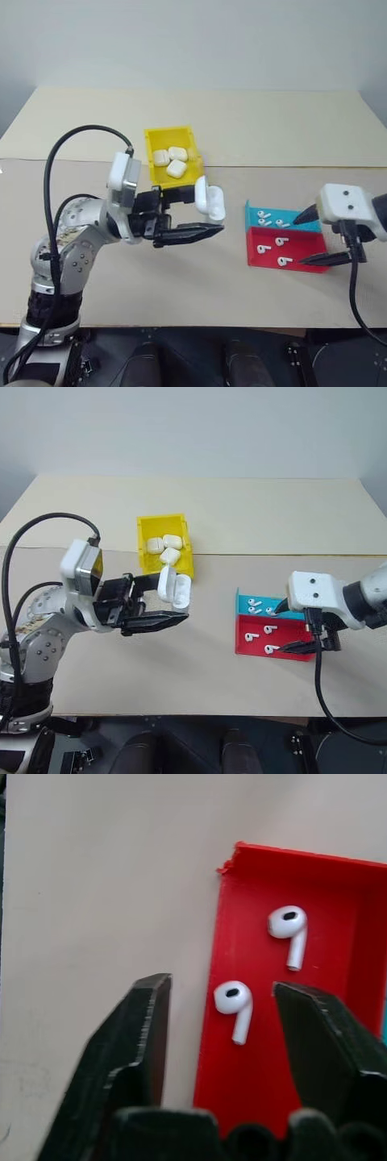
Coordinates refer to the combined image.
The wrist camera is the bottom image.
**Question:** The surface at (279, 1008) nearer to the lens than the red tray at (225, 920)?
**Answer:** Yes

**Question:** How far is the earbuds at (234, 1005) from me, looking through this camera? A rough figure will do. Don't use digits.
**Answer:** Fourteen centimetres

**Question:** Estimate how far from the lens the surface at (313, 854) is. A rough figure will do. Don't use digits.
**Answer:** Twelve centimetres

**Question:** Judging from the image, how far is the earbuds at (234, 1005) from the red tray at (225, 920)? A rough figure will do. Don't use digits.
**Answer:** Four centimetres

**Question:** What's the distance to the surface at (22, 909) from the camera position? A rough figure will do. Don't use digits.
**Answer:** Fifteen centimetres

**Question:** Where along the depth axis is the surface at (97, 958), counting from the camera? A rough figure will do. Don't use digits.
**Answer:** Fifteen centimetres

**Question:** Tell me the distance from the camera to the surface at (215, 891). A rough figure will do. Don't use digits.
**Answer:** Fifteen centimetres

